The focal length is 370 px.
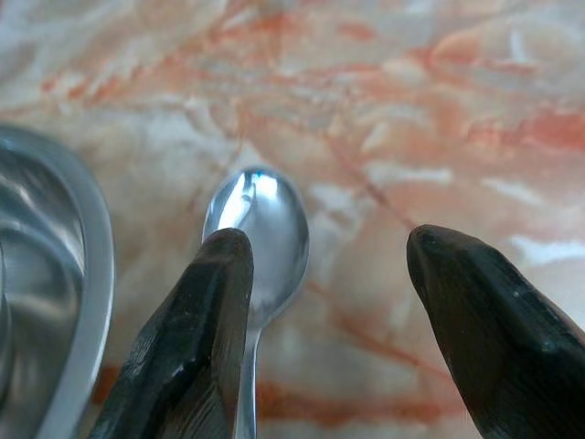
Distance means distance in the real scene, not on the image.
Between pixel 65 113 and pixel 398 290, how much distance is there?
189mm

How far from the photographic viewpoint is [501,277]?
0.218 ft

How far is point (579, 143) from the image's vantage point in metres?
0.15

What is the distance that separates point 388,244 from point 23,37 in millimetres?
274

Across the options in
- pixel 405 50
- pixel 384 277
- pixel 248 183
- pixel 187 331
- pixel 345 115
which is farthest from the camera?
pixel 405 50

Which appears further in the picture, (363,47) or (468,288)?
(363,47)

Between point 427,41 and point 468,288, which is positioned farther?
point 427,41

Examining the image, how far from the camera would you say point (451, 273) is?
0.08 metres

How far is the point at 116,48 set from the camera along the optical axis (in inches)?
8.97

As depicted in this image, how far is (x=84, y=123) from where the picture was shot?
0.619 feet

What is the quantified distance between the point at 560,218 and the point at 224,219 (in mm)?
126

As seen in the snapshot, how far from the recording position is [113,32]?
0.786 ft

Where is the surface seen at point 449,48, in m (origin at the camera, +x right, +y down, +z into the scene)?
(0.086, -0.089, 0.198)

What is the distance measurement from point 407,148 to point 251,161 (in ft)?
0.22

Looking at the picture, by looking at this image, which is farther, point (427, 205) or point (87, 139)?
point (87, 139)

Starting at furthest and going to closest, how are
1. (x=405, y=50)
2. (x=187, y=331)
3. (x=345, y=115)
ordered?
(x=405, y=50) > (x=345, y=115) > (x=187, y=331)

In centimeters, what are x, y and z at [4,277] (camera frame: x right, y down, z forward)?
(-10.3, 2.3, 13.1)

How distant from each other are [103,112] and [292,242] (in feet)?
0.43

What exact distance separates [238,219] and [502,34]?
18.0 cm

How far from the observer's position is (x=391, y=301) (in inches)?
4.76

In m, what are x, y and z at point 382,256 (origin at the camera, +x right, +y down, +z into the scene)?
(0.032, 0.015, 0.131)

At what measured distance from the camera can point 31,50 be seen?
0.23m

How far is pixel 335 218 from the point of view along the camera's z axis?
0.465ft
